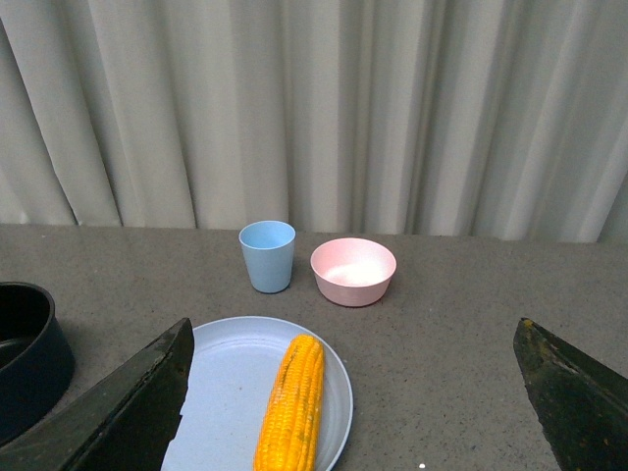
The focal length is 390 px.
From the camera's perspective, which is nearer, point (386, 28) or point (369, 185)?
point (386, 28)

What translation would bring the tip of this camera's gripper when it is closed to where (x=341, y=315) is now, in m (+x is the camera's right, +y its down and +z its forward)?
(0.029, 0.077, 0.418)

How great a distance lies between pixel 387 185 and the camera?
686mm

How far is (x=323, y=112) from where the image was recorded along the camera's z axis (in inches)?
24.18

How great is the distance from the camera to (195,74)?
1.953 feet

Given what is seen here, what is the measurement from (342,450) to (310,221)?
0.440 m

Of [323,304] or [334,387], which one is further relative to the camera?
[323,304]

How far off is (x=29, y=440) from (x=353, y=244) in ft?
1.826

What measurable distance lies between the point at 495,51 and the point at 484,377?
0.449 metres

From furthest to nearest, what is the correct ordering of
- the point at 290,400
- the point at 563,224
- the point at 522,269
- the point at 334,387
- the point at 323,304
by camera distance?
the point at 563,224, the point at 522,269, the point at 323,304, the point at 334,387, the point at 290,400

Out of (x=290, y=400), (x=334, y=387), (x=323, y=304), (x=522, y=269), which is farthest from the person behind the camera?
(x=522, y=269)

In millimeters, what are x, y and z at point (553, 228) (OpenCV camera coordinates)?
(440, -22, 712)

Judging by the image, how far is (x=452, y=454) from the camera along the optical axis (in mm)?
354

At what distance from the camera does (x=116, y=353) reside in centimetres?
46.5

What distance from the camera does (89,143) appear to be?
65.2 centimetres

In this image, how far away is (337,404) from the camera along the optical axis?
380mm

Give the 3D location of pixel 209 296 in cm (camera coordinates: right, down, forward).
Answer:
(-14.9, 8.0, 55.5)

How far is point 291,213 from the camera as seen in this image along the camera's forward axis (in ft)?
2.415

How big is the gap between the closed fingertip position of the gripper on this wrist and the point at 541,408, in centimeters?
4.9

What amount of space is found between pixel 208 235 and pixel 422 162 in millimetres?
400

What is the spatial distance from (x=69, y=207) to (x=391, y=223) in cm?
60.6

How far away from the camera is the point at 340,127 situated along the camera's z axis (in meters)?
0.622

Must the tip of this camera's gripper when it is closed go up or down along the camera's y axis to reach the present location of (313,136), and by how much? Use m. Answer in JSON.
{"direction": "up", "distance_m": 0.192}

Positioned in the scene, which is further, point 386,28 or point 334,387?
point 386,28

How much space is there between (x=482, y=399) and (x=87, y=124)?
2.290 ft

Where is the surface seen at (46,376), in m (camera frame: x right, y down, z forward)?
(-0.268, 0.136, 0.387)

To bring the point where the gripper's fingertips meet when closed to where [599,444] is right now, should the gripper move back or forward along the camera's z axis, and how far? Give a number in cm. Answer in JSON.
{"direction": "back", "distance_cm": 2.7}
